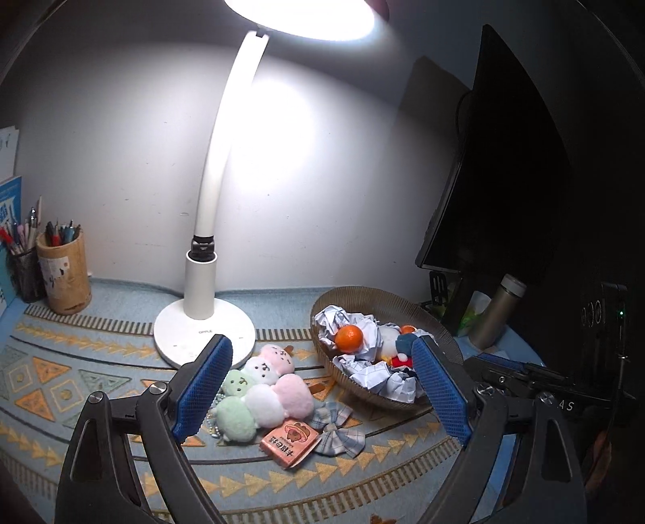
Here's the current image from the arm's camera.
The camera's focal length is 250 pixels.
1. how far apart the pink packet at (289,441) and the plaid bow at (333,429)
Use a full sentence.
The pink packet at (289,441) and the plaid bow at (333,429) sit about 0.059 m from each other.
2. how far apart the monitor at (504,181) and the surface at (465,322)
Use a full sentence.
The monitor at (504,181) and the surface at (465,322) sit about 0.352 m from each other.
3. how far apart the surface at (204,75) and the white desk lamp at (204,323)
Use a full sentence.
The surface at (204,75) and the white desk lamp at (204,323) sit about 0.373 m from each other.
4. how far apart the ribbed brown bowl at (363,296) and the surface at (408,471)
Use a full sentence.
The ribbed brown bowl at (363,296) and the surface at (408,471) sit about 0.330 m from each other.
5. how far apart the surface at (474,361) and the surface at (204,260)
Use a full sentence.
The surface at (474,361) and the surface at (204,260) sit about 0.334 m from each other.
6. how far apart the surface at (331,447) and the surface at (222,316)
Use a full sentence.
The surface at (331,447) and the surface at (222,316) sit about 0.254 m from each other.
